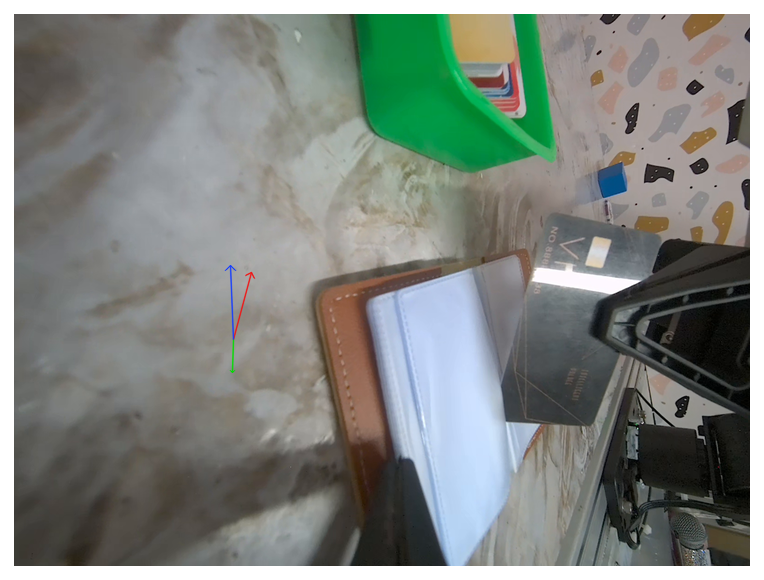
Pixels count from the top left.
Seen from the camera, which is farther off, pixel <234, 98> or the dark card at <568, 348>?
the dark card at <568, 348>
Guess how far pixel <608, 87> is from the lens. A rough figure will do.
about 551 mm
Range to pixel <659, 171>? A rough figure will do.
about 522 mm
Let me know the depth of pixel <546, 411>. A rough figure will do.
about 136 mm
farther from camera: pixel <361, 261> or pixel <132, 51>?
pixel <361, 261>
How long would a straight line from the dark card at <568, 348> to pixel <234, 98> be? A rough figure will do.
about 146 mm
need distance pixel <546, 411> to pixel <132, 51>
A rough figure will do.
about 175 mm
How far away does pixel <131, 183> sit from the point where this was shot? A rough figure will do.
about 67 mm
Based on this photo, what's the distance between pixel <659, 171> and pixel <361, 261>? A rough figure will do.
about 669 mm
